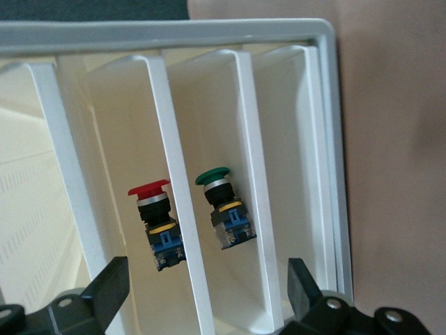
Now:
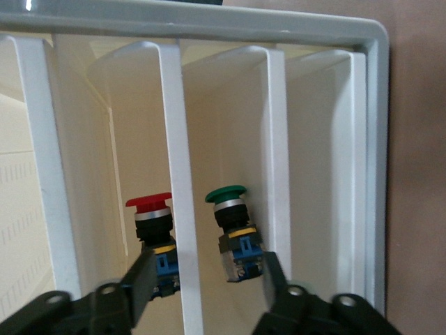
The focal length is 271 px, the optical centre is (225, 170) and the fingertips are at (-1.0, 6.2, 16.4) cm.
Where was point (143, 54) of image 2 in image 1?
[133, 65]
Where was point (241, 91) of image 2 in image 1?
[216, 85]
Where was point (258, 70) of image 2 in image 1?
[229, 67]
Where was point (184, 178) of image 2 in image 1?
[179, 166]
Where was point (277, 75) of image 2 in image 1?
[246, 73]
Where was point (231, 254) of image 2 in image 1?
[222, 225]
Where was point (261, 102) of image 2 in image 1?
[235, 95]
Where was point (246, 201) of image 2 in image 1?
[230, 180]
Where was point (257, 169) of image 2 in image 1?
[237, 152]
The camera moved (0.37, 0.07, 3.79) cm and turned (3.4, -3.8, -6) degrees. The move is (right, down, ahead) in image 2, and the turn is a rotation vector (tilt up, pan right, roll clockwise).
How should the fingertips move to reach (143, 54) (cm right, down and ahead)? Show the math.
Same point in image 1: (133, 65)
Lens distortion: small
Corrected for the turn = (133, 65) rotated by (-3.4, 3.8, 6) degrees = (164, 77)
Parallax in y = 77 - 54 = 23 px
Pixels from centre = 77 - 170 = -93 px
Depth = (focal length * move down - pixels from centre * move ahead) / parallax = (271 * 0.07 - (-93) * 3.79) / 23 = (18.97 - (-352.47)) / 23 = 371.44 / 23 = 16.1 cm
Right of the camera = (x - centre x) * depth / focal length = (143 - 225) * 16.1 / 271 = -4.9 cm
Down from the camera = (y - centre y) * depth / focal length = (54 - 170) * 16.1 / 271 = -6.9 cm
Offset = (right, down, depth) - fingertips = (-4.9, -6.9, 16.1) - (-1.0, 6.2, 16.4) = (-3.9, -13.1, -0.3) cm
Would the fingertips close on that exact spot? no
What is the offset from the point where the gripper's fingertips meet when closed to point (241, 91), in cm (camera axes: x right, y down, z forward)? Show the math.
Same point in image 1: (216, 85)
Lens distortion: small
Corrected for the turn = (216, 85) rotated by (-3.4, 3.8, 6) degrees = (242, 103)
Parallax in y = 103 - 91 = 12 px
Pixels from centre = 103 - 170 = -67 px
Depth = (focal length * move down - pixels from centre * move ahead) / parallax = (271 * 0.07 - (-67) * 3.79) / 12 = (18.97 - (-253.93)) / 12 = 272.9 / 12 = 22.7 cm
Right of the camera = (x - centre x) * depth / focal length = (241 - 225) * 22.7 / 271 = 1.3 cm
Down from the camera = (y - centre y) * depth / focal length = (91 - 170) * 22.7 / 271 = -6.6 cm
Offset = (right, down, depth) - fingertips = (1.3, -6.6, 22.7) - (-1.0, 6.2, 16.4) = (2.3, -12.8, 6.3) cm
Would the fingertips close on that exact spot? no
